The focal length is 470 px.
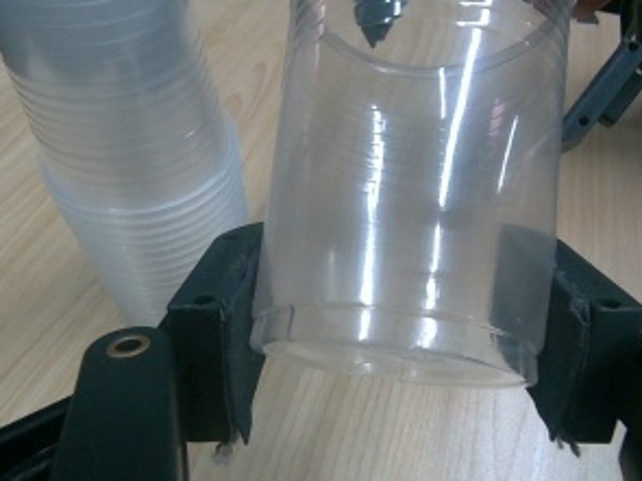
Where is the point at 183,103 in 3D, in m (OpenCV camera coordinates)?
(-0.043, -0.043, 0.152)

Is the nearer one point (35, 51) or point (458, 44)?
point (458, 44)

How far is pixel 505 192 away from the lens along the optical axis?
2.91 inches

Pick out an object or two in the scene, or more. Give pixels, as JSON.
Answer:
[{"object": "single clear cup", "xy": [423, 168]}]

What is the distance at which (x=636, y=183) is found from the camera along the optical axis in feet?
0.992

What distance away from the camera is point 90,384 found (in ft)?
0.204

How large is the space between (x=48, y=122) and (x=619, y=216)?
0.300 meters

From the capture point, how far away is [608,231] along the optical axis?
0.276 meters

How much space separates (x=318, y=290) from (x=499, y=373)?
0.032 metres

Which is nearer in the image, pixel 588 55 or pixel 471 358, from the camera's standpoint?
pixel 471 358

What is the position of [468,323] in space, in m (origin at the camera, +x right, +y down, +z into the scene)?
(0.022, 0.012, 0.070)

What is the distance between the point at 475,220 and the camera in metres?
0.072

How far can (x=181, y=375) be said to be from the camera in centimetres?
7.5

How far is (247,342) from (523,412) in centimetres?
17.1

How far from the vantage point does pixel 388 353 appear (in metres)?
0.072

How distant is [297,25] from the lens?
0.084m

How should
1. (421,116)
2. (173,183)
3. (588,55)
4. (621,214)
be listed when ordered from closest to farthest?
(421,116)
(173,183)
(621,214)
(588,55)

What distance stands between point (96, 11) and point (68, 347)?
0.533 ft
